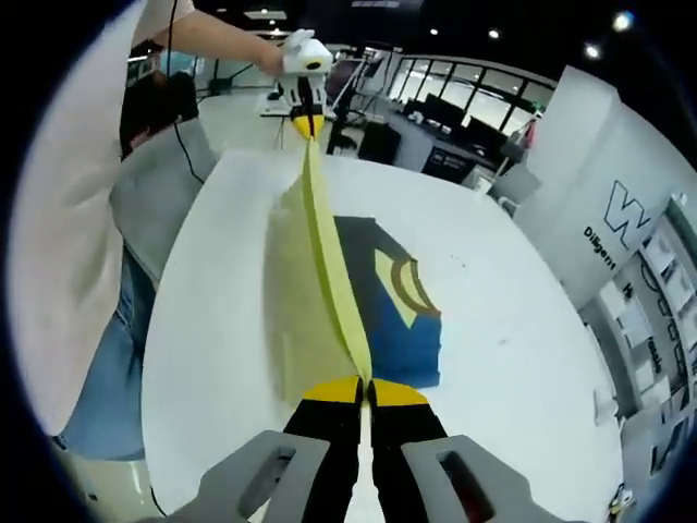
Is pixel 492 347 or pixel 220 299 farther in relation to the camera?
pixel 492 347

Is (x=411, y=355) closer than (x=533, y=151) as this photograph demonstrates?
Yes

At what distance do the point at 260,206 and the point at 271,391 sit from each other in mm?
364

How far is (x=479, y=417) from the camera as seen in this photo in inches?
10.63

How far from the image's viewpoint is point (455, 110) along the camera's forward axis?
7.220 ft

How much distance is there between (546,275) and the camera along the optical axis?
67.1 centimetres

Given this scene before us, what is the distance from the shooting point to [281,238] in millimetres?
389

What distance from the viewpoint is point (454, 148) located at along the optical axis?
196.7 cm

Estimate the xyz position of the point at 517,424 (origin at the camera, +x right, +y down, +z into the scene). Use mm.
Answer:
(276, 266, 269)

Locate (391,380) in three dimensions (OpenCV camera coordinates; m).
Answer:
(0.040, 0.141, 0.278)

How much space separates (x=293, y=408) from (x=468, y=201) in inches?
36.02

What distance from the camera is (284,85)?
0.270 meters

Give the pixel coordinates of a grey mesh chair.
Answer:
(163, 196)

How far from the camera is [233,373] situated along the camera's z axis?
0.228 metres

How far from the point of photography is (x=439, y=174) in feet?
7.252

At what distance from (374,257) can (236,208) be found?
301 mm

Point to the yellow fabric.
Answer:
[308,289]

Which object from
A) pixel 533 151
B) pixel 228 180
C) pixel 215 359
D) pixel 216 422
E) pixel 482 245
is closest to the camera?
pixel 216 422

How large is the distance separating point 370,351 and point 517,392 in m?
0.303
